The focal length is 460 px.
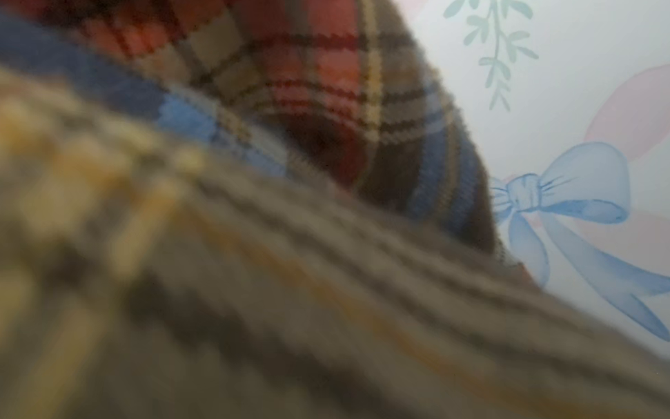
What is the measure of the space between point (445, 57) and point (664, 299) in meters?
0.242

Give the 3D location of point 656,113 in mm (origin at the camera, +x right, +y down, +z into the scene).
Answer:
(217, -62, 350)

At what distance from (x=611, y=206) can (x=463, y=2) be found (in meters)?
0.190

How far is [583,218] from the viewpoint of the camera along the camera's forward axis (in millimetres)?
401

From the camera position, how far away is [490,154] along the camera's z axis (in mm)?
427

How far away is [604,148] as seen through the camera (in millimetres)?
376

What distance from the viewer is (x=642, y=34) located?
34.0 cm

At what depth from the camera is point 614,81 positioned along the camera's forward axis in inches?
14.09

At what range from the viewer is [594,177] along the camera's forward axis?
38.6cm

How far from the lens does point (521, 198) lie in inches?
16.69

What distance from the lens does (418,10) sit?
420 millimetres

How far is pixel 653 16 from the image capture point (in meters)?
0.333

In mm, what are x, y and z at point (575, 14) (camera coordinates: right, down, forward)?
(169, -132, 357)

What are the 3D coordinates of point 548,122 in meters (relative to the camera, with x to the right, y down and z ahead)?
(0.165, -0.065, 0.392)
